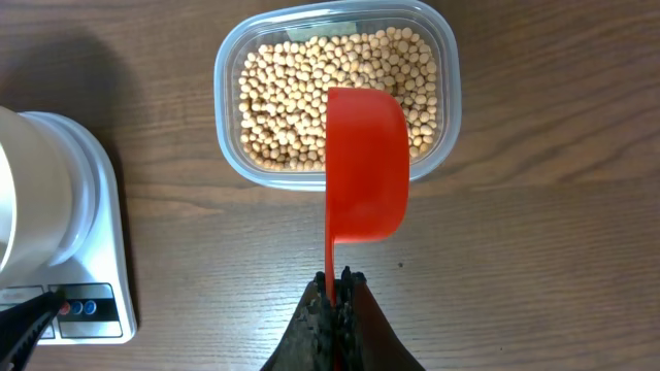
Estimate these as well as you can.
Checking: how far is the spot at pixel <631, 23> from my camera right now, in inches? 10.1 in
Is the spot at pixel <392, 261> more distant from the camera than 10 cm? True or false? True
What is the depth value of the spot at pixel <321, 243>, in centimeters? 29.6 cm
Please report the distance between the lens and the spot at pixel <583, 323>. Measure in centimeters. 26.9 cm
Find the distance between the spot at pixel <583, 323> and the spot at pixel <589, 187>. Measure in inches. 4.4 in
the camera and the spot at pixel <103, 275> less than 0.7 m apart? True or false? True
